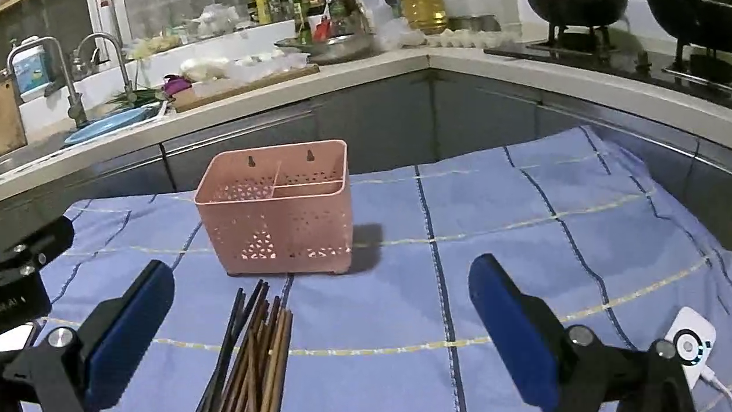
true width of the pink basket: 160mm
